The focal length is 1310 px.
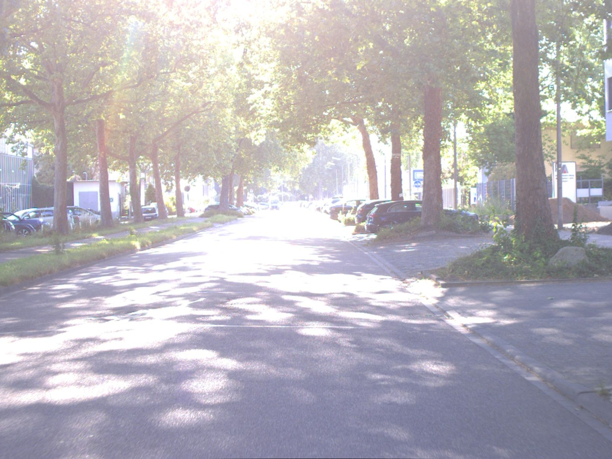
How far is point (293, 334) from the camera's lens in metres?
15.2

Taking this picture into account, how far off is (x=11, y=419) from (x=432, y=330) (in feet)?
25.5

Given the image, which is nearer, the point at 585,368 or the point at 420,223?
the point at 585,368

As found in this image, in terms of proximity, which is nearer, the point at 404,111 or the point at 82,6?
the point at 82,6

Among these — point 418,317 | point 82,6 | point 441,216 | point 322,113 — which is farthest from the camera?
point 322,113

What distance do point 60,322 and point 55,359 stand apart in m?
4.29

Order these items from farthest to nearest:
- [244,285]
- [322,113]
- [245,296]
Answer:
[322,113] → [244,285] → [245,296]

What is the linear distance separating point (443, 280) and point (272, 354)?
458 inches

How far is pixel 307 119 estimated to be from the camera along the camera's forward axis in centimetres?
6123

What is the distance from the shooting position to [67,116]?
67899 millimetres

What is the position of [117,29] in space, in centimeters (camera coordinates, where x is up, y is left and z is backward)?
(632, 599, -4164)

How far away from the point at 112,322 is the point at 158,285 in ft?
25.1

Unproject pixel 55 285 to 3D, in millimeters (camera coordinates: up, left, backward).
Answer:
(-1082, 4900, -25694)

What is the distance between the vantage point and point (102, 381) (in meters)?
11.2

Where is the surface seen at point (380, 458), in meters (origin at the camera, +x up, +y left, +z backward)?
(-1.36, -0.44, -7.83)

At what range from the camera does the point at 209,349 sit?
1364 cm

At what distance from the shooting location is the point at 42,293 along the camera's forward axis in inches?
916

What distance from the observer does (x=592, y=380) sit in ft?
36.4

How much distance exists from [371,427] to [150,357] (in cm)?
454

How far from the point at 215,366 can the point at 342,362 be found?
4.32 feet

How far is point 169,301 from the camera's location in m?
20.5

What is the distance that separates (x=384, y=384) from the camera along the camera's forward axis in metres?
11.0

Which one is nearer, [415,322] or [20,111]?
[415,322]
